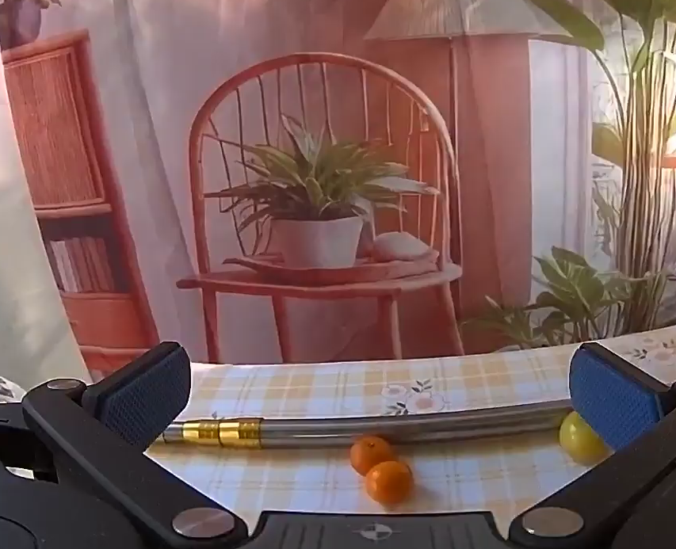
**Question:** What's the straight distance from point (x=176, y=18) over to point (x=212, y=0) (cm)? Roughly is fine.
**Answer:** roughly 6 centimetres

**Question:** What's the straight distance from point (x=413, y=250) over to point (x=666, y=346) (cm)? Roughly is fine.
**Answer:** roughly 42 centimetres

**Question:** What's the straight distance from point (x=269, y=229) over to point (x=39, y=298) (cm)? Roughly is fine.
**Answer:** roughly 66 centimetres

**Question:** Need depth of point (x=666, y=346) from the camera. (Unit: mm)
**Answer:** roughly 597 millimetres

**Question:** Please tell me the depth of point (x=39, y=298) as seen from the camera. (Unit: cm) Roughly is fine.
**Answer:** roughly 123 centimetres

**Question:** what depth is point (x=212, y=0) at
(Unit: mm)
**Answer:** roughly 769 millimetres

